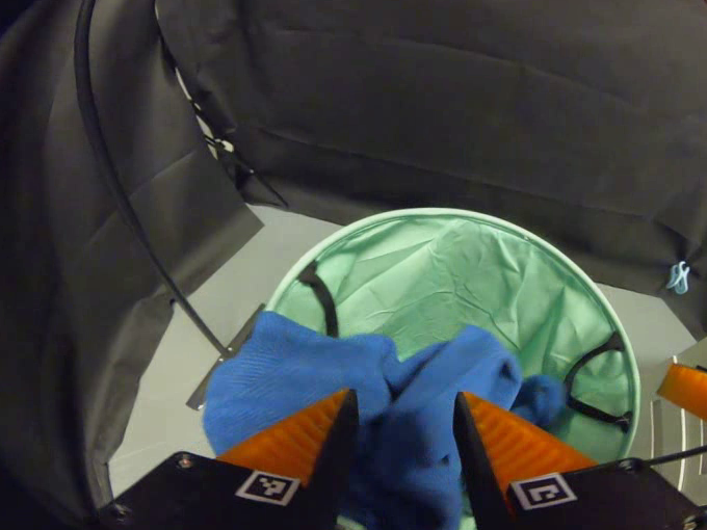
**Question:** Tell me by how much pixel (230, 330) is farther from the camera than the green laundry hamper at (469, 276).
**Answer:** around 0.337 meters

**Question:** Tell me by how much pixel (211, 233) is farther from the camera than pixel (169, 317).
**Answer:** around 0.124 meters

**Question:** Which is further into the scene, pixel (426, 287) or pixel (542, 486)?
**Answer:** pixel (426, 287)

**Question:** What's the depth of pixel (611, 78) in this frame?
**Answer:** around 0.425 meters

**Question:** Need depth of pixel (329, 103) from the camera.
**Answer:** around 0.708 meters

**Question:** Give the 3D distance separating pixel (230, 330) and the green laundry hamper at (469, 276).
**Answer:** around 0.603 meters

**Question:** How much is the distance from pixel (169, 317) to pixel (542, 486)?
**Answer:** around 0.909 meters

